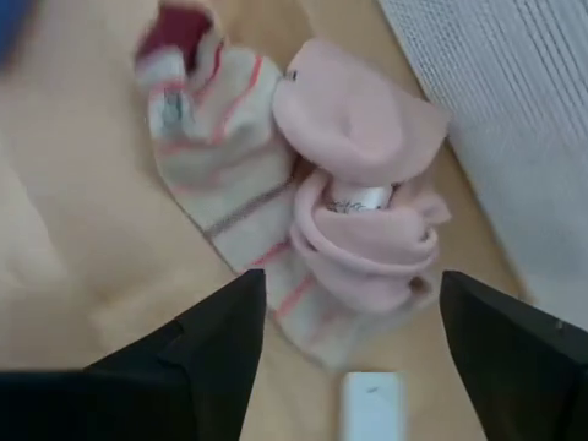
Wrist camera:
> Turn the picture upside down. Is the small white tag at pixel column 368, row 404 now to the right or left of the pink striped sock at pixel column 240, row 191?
left
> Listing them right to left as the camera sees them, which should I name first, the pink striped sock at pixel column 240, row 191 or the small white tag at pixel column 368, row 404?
the small white tag
